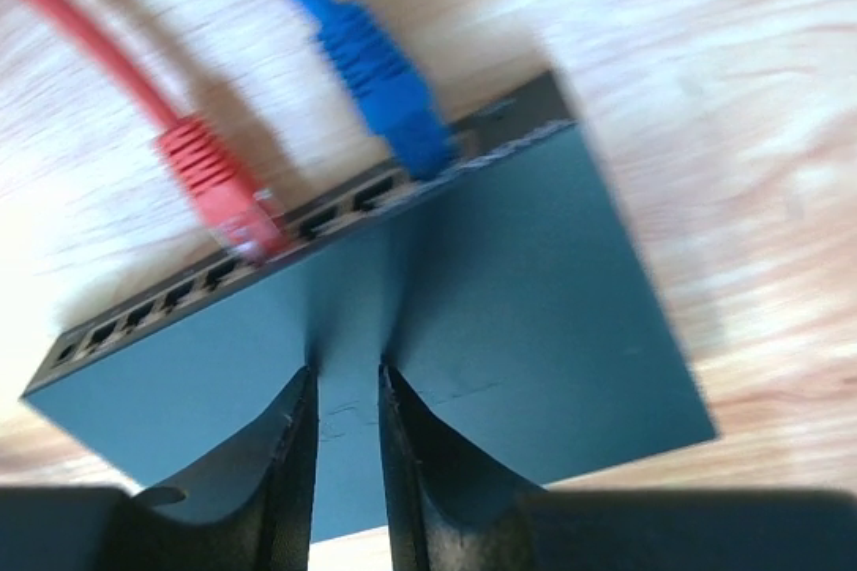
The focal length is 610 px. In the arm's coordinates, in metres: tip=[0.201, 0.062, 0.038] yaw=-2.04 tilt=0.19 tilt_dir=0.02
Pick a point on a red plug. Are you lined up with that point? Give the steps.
Red plug: at (215, 190)
Where the gripper would land: (348, 382)
Error right in the picture: about -0.028 m
Error up in the picture: about 0.047 m
Picture right, in the arm's axes = (cos(yaw), sin(yaw)) = (cos(-2.04), sin(-2.04)) = (-0.452, -0.892)
Picture up, in the arm's axes = (-sin(yaw), cos(yaw)) = (0.892, -0.452)
Move = error right * picture right + error up * picture up = -0.028 * (-0.452, -0.892) + 0.047 * (0.892, -0.452) = (0.055, 0.004) m
Target = tip + move = (0.201, 0.062) + (0.055, 0.004) = (0.256, 0.066) m
Distance to move = sqrt(0.055^2 + 0.004^2) = 0.055 m
Lined up (within 0.02 m)? 0.055 >= 0.02, so no
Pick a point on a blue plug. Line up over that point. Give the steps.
Blue plug: at (384, 89)
Where the gripper would land: (348, 382)
Error right in the picture: about 0.006 m
Error up in the picture: about 0.069 m
Picture right, in the arm's axes = (cos(yaw), sin(yaw)) = (cos(-2.04), sin(-2.04)) = (-0.452, -0.892)
Picture up, in the arm's axes = (-sin(yaw), cos(yaw)) = (0.892, -0.452)
Move = error right * picture right + error up * picture up = 0.006 * (-0.452, -0.892) + 0.069 * (0.892, -0.452) = (0.059, -0.037) m
Target = tip + move = (0.201, 0.062) + (0.059, -0.037) = (0.260, 0.025) m
Distance to move = sqrt(0.059^2 + (-0.037)^2) = 0.070 m
Already lined up (within 0.02 m)? 0.070 >= 0.02, so no
